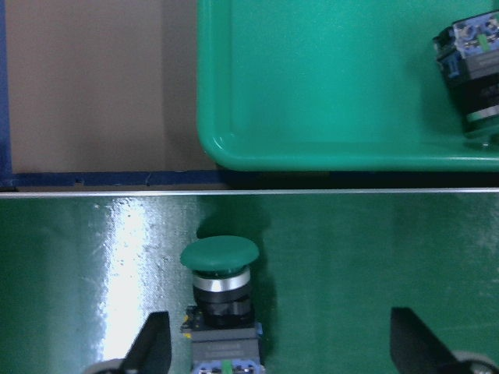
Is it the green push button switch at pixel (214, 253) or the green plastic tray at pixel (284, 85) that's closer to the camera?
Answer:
The green push button switch.
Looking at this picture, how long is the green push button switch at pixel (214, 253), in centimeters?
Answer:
3.9 centimetres.
